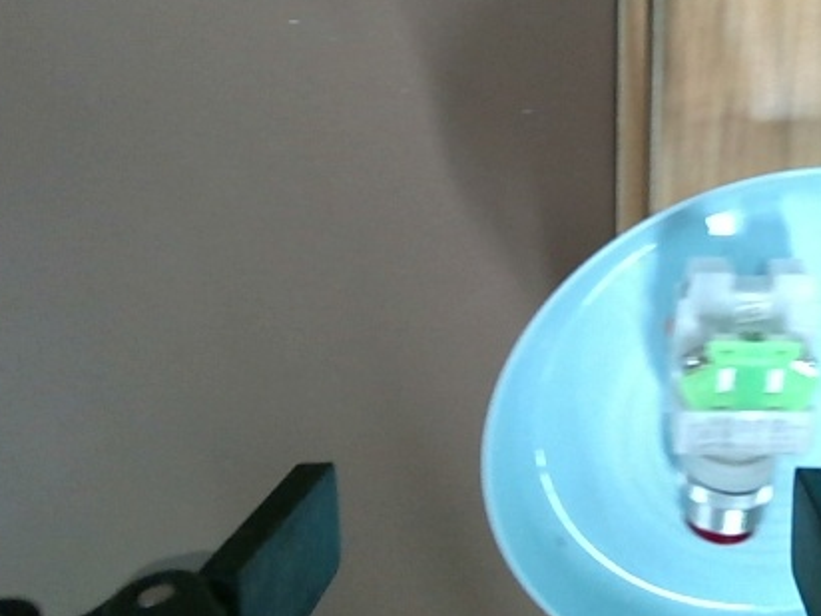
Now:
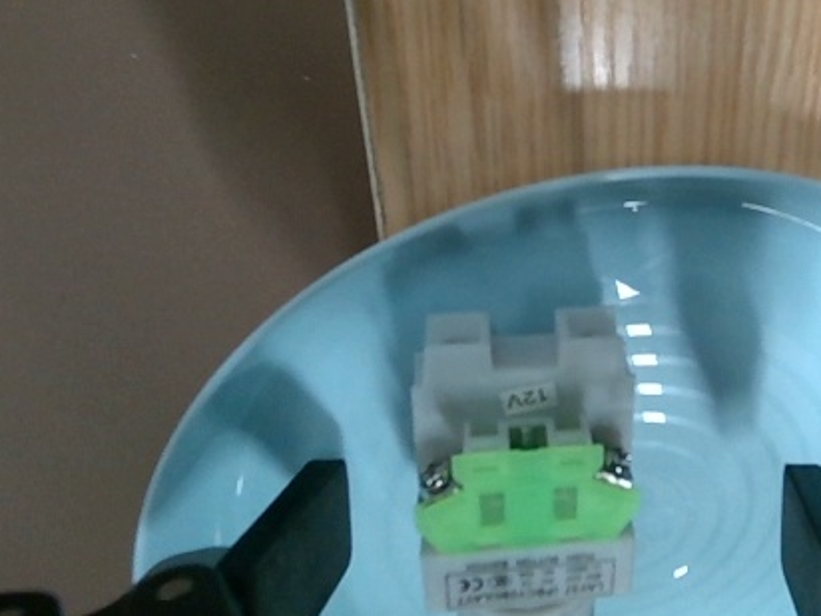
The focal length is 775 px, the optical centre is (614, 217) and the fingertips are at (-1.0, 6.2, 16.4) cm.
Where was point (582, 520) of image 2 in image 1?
[783, 394]
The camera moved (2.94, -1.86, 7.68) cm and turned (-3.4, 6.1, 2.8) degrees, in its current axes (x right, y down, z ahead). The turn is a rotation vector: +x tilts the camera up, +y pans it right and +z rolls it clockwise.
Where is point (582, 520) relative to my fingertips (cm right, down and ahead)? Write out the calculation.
Match in image 1: (783, 394)
Lens distortion: small
Corrected for the turn = (783, 394) rotated by (3.4, -6.1, -2.8) degrees = (704, 337)
Disparity in y = 337 - 520 = -183 px
Pixels from centre = 337 - 217 = 120 px
Depth = (focal length × move down - pixels from centre × move ahead) / disparity = (775 × (-1.86) - 120 × 7.68) / (-183) = (-1441.5 - 921.6) / (-183) = -2363.1 / (-183) = 12.9 cm
Right of the camera = (x - centre x) × depth / focal length = (582 - 614) × 12.9 / 775 = -0.5 cm
Down from the camera = (y - centre y) × depth / focal length = (520 - 217) × 12.9 / 775 = 5.0 cm
Offset = (right, down, depth) - fingertips = (-0.5, 5.0, 12.9) - (-1.0, 6.2, 16.4) = (0.5, -1.2, -3.5) cm
Between the fingers? maybe
